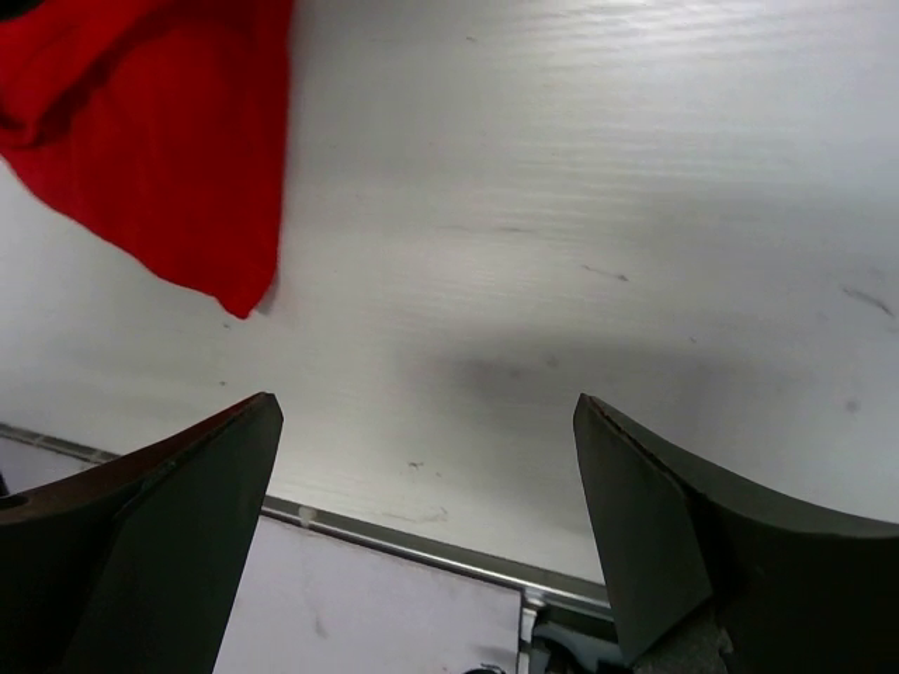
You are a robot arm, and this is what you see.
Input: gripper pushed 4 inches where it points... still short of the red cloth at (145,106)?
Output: Yes
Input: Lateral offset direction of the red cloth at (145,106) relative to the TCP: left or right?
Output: Left
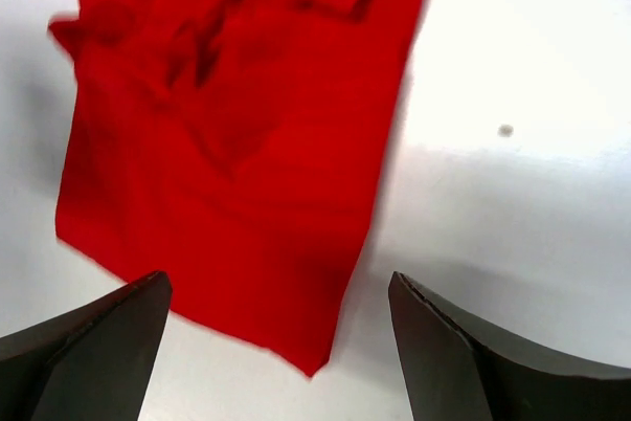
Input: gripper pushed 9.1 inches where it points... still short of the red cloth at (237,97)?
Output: No
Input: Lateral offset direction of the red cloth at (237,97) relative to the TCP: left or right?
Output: Left
